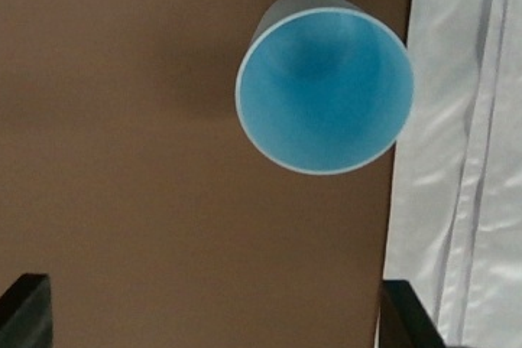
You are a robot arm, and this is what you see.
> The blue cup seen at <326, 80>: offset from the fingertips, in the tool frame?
2.0 inches right / 2.2 inches up / 6.2 inches forward
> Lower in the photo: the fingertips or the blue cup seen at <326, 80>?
the fingertips
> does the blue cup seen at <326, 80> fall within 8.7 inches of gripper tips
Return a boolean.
true
